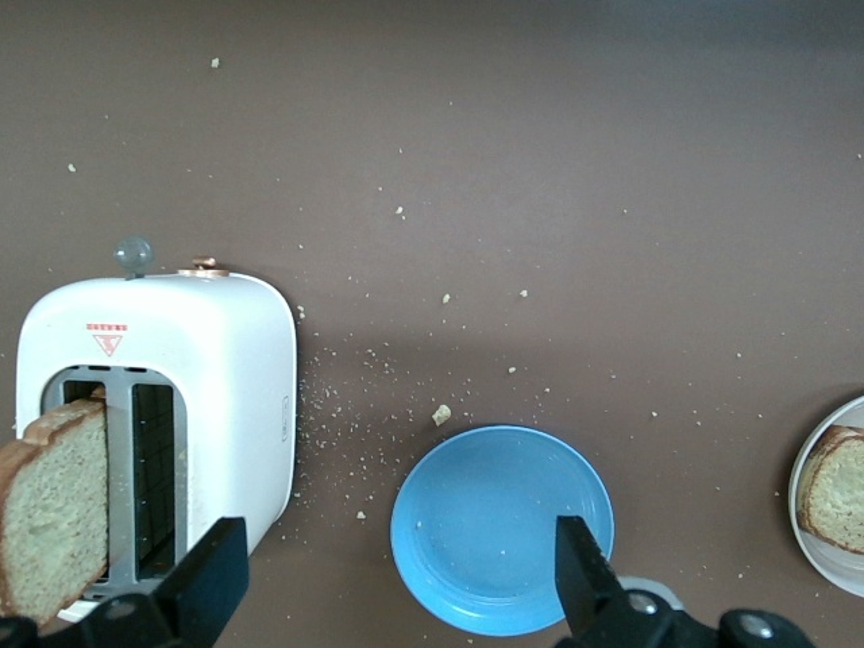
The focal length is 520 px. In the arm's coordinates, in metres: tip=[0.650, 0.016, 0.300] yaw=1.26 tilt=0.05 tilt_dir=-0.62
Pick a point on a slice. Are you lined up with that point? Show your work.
Slice: pixel (51, 469)
Where the gripper would land: (430, 353)
Offset right in the picture ~ -0.193 m
Offset up in the picture ~ -0.022 m
Picture right, in the arm's axes = (cos(yaw), sin(yaw)) = (cos(1.26), sin(1.26)) = (0.306, 0.952)
Picture up, in the arm's axes = (-sin(yaw), cos(yaw)) = (-0.952, 0.306)
Move = offset right * picture right + offset up * picture up = -0.193 * (0.306, 0.952) + (-0.022) * (-0.952, 0.306) = (-0.038, -0.190) m
New position = tip + move = (0.650, 0.016) + (-0.038, -0.190) = (0.612, -0.174) m
Length of the move = sqrt((-0.038)**2 + (-0.190)**2) = 0.194 m
Lined up (within 0.02 m)? 0.194 >= 0.02, so no
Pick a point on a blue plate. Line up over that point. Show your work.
Blue plate: pixel (481, 500)
Where the gripper would land: (430, 353)
Offset right in the picture ~ 0.044 m
Offset up in the picture ~ -0.135 m
Picture right, in the arm's axes = (cos(yaw), sin(yaw)) = (cos(1.26), sin(1.26)) = (0.306, 0.952)
Picture up, in the arm's axes = (-sin(yaw), cos(yaw)) = (-0.952, 0.306)
Move = offset right * picture right + offset up * picture up = 0.044 * (0.306, 0.952) + (-0.135) * (-0.952, 0.306) = (0.142, 0.001) m
New position = tip + move = (0.650, 0.016) + (0.142, 0.001) = (0.792, 0.017) m
Length of the move = sqrt(0.142**2 + 0.001**2) = 0.142 m
Lined up already (within 0.02 m)? 0.142 >= 0.02, so no
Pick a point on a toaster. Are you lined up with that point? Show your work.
Toaster: pixel (186, 351)
Where the gripper would land: (430, 353)
Offset right in the picture ~ -0.138 m
Offset up in the picture ~ 0.032 m
Picture right, in the arm's axes = (cos(yaw), sin(yaw)) = (cos(1.26), sin(1.26)) = (0.306, 0.952)
Picture up, in the arm's axes = (-sin(yaw), cos(yaw)) = (-0.952, 0.306)
Move = offset right * picture right + offset up * picture up = -0.138 * (0.306, 0.952) + 0.032 * (-0.952, 0.306) = (-0.073, -0.122) m
New position = tip + move = (0.650, 0.016) + (-0.073, -0.122) = (0.577, -0.106) m
Length of the move = sqrt((-0.073)**2 + (-0.122)**2) = 0.142 m
Lined up (within 0.02 m)? 0.142 >= 0.02, so no
